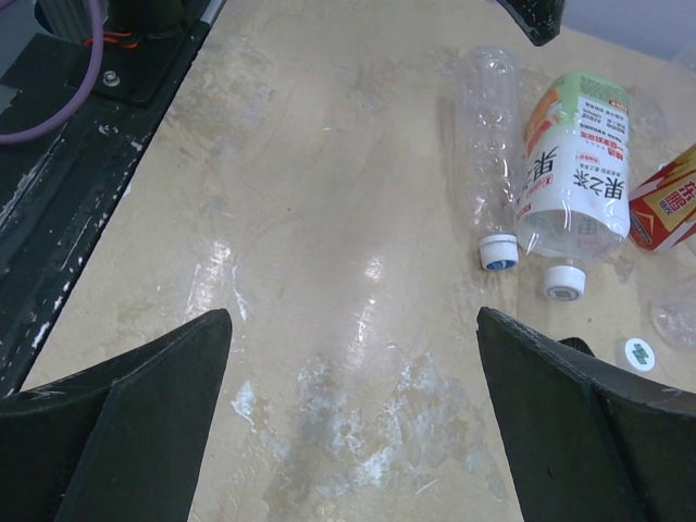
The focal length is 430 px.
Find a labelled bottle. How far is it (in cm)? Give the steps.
Location: (571, 218)
Edges: (523, 186), (626, 186)
Apparent span = 626 - 523 = 103 px
True span ≈ 8.2 cm
Depth = focal length × true span / apparent span = 430 × 8.2 / 103 = 34.2 cm
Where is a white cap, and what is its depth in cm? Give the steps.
Location: (498, 247)
Edges: (480, 254), (517, 249)
Apparent span = √((517 - 480)² + (254 - 249)²) = 37 px
True span ≈ 3.0 cm
Depth = focal length × true span / apparent span = 430 × 3.0 / 37 = 34.9 cm
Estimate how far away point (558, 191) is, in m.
0.339
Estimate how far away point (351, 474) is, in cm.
29.0
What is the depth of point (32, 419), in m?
0.060
